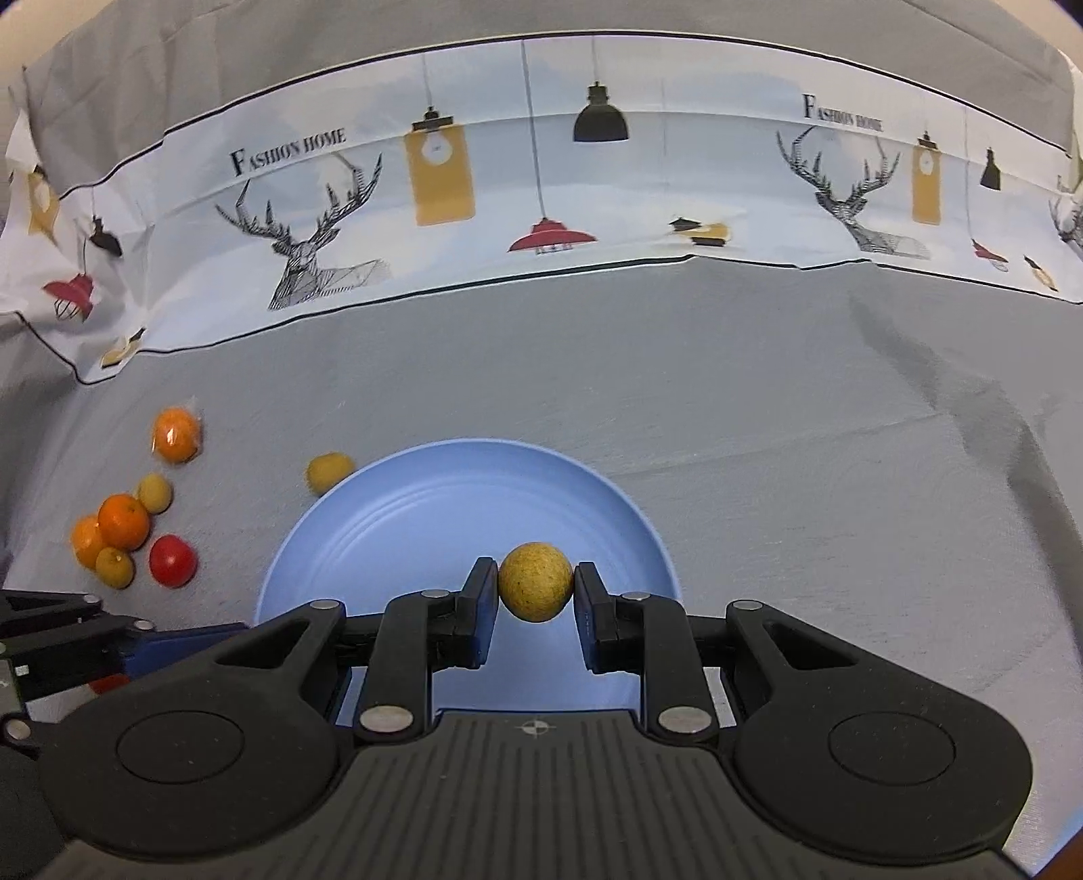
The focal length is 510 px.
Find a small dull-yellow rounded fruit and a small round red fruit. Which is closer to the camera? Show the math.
Small dull-yellow rounded fruit: pixel (535, 573), depth ≈ 13.2 cm
Small round red fruit: pixel (174, 560), depth ≈ 23.6 cm
Depths: 13.2 < 23.6
Closer to the camera: small dull-yellow rounded fruit
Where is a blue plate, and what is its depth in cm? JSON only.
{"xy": [411, 520], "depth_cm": 26.3}
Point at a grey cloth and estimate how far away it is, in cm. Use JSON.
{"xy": [851, 447], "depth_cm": 28.0}
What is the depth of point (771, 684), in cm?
6.2
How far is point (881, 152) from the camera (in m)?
0.433
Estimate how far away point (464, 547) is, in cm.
25.4
